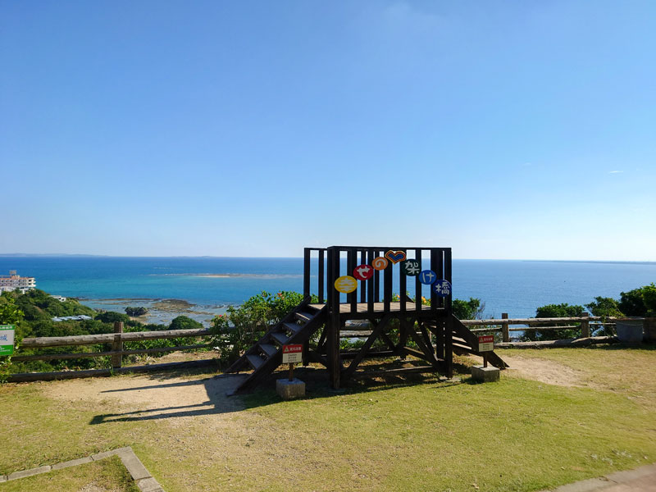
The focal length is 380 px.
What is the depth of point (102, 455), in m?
4.531
